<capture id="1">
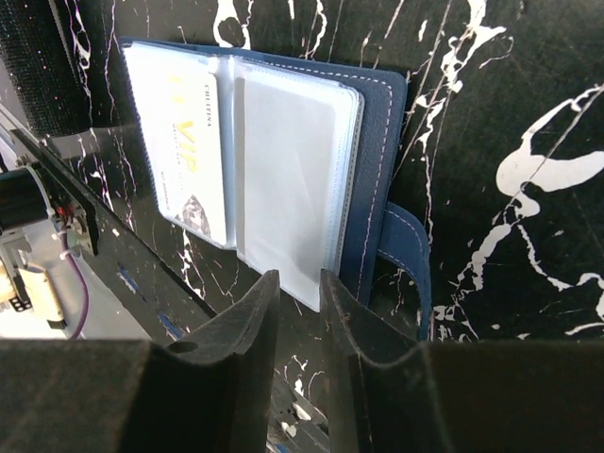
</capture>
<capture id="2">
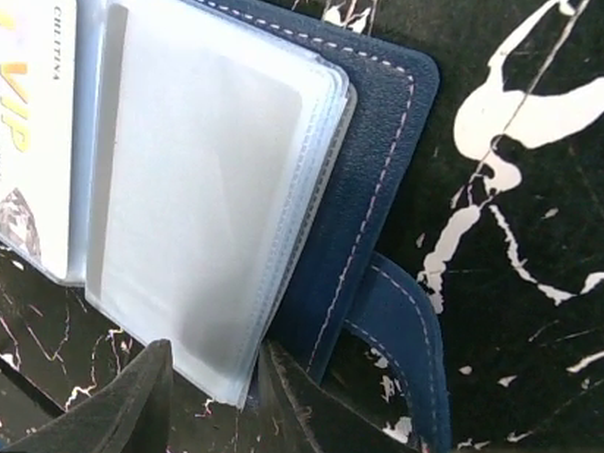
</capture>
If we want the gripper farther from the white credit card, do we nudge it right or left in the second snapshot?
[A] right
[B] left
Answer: [A]
